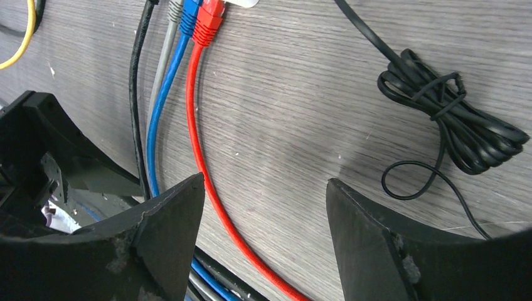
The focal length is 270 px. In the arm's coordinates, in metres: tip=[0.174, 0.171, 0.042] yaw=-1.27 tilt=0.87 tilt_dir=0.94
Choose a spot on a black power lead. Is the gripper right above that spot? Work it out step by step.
Black power lead: at (481, 140)
Going straight down, the gripper lands at: (291, 168)
Offset right in the image ~ 0.093 m
Offset up in the image ~ 0.030 m
Image right, in the arm's axes = (cos(yaw), sin(yaw)) = (cos(-1.27), sin(-1.27)) = (0.296, -0.955)
Image up, in the arm's axes = (-sin(yaw), cos(yaw)) = (0.955, 0.296)
Move = offset right * image right + offset up * image up = 0.093 * (0.296, -0.955) + 0.030 * (0.955, 0.296) = (0.056, -0.080) m
Goal = tip + move = (0.174, 0.171) + (0.056, -0.080) = (0.230, 0.091) m
Length of the move = sqrt(0.056**2 + (-0.080)**2) = 0.098 m
Lined up (within 0.02 m)? 0.098 >= 0.02, so no
